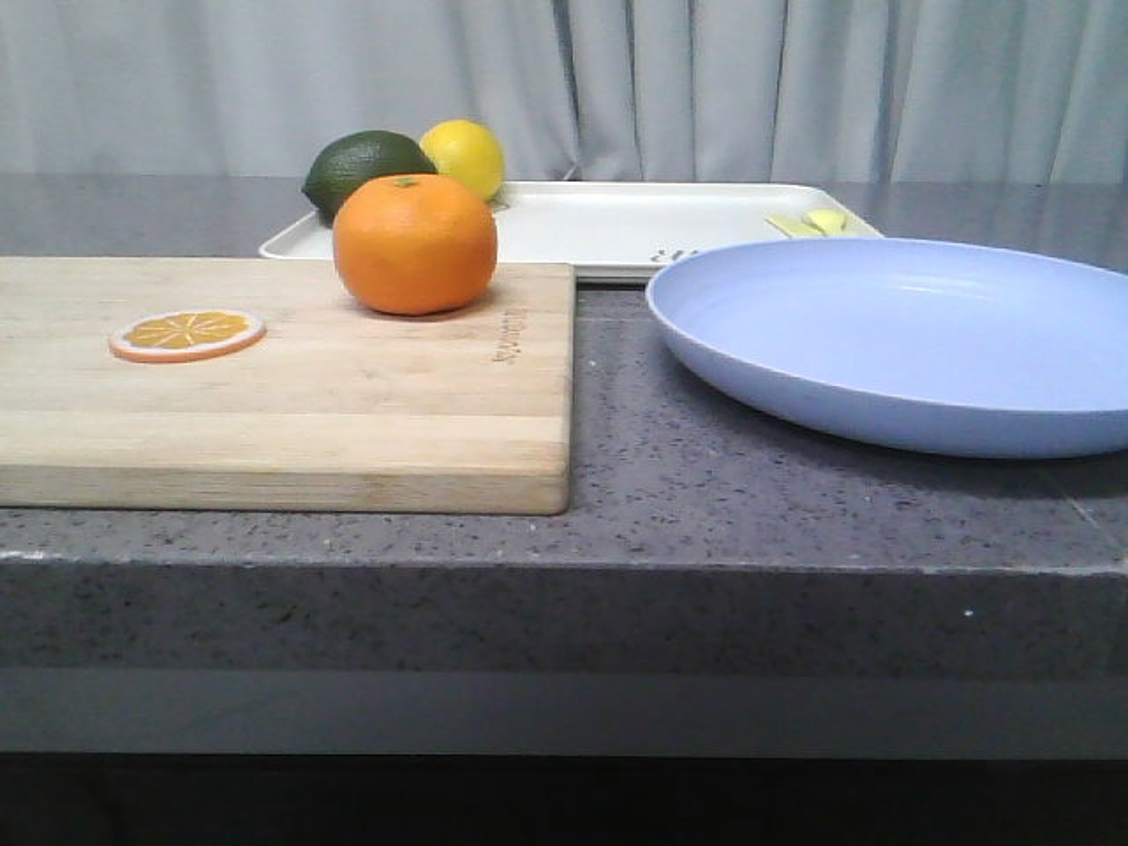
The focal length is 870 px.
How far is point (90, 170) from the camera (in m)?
0.835
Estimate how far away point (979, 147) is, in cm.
82.4
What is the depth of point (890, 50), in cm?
81.9
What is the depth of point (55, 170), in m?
0.839
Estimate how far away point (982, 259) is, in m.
0.438
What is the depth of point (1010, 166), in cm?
84.6
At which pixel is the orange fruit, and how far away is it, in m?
(406, 244), 0.362 m
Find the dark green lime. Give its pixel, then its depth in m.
(349, 161), 0.584 m
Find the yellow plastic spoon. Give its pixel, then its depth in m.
(827, 221), 0.601 m
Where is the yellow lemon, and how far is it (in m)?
(460, 150), 0.638 m
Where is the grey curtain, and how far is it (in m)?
(568, 90), 0.799 m
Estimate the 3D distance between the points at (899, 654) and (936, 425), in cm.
7.0
